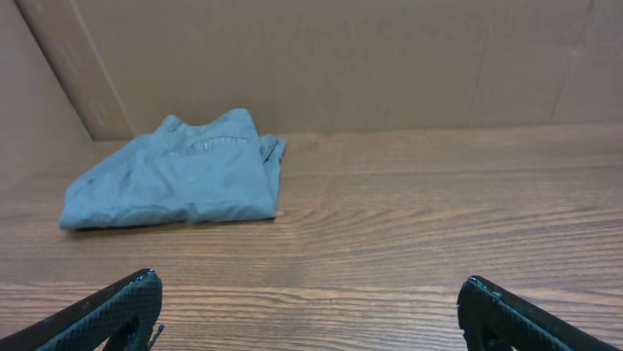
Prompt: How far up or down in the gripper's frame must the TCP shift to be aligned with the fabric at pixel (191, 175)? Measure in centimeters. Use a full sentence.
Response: The TCP, moving up or down in the gripper's frame to center on the fabric at pixel (191, 175), needs to go 11.9 centimeters down.

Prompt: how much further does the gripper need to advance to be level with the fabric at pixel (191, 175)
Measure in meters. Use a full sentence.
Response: Along the gripper's pointing direction, the fabric at pixel (191, 175) lies ahead of the fingertips by 0.322 meters.

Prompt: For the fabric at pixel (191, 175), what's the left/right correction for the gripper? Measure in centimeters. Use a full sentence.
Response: Taken left-right from the claw, the fabric at pixel (191, 175) is located 16.8 centimeters left.

